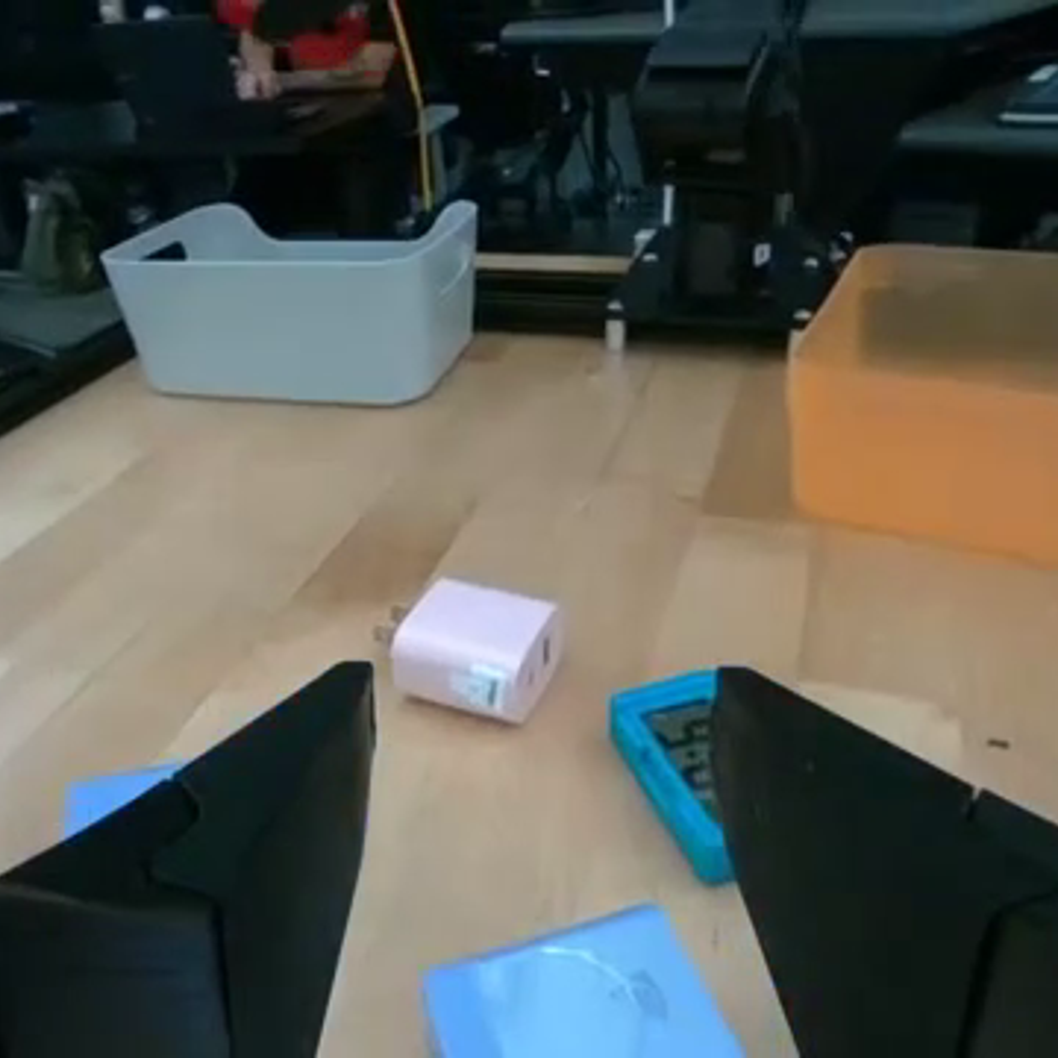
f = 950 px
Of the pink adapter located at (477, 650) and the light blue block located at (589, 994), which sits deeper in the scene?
The pink adapter
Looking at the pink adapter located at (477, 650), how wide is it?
5.3 centimeters
